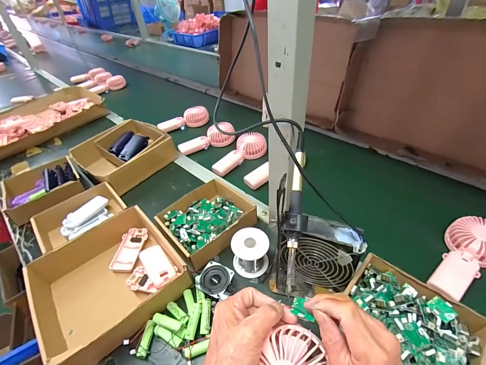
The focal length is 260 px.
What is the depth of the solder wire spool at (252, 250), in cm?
46.9
